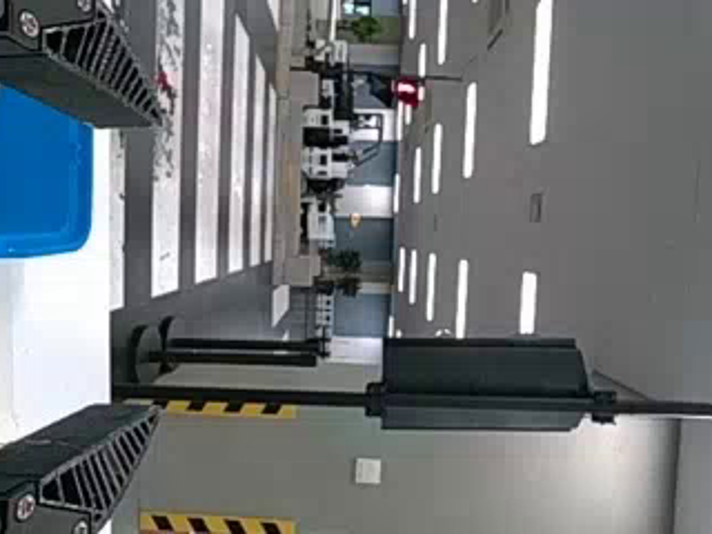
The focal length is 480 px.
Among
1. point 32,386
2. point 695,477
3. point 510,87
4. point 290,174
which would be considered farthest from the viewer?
point 290,174

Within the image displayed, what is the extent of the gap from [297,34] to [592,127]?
15.218 ft

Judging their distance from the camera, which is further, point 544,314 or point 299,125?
point 299,125

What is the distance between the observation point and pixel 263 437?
91.08 inches

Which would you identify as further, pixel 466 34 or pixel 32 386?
pixel 466 34

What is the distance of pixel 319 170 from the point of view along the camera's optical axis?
8443 millimetres

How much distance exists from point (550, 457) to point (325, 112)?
6.682m

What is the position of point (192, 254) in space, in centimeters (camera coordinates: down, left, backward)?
(-7.8, 104.2, -301.9)

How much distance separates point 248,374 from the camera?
2475 mm

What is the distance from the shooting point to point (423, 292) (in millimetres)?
8616

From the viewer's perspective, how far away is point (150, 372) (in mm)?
2351

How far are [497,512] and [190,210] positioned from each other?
7.815ft

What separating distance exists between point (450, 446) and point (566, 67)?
9.897 feet

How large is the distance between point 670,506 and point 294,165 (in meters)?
5.397

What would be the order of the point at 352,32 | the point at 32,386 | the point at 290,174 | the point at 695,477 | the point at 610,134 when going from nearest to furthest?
1. the point at 32,386
2. the point at 695,477
3. the point at 610,134
4. the point at 290,174
5. the point at 352,32

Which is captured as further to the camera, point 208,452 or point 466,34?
point 466,34

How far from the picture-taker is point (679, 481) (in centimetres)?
234.7

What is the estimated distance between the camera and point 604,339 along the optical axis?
122.32 inches

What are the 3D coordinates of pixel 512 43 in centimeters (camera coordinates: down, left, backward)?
(-225.6, -157.2, -487.7)

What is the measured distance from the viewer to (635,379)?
2.780 m

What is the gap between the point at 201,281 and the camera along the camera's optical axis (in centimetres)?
324.9

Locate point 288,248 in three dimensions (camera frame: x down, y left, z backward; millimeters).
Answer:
(-258, 932, -6536)

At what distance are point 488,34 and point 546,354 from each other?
199.88 inches
